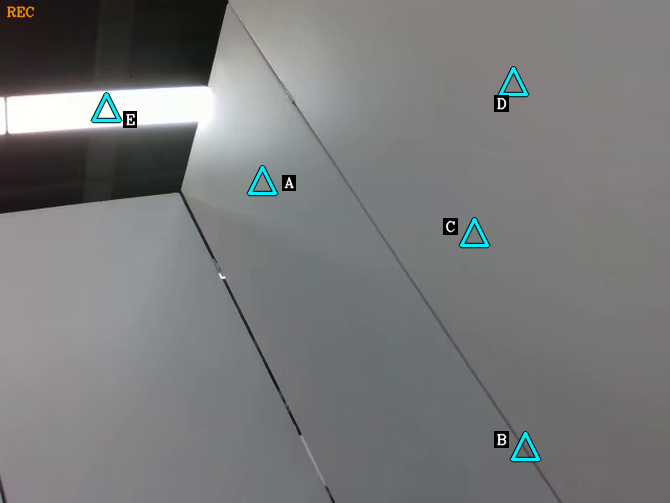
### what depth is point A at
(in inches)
39.9

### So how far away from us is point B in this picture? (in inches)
25.7

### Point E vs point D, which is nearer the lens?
point D

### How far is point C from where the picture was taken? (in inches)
25.9

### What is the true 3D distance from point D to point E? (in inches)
32.2

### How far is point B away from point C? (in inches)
8.9

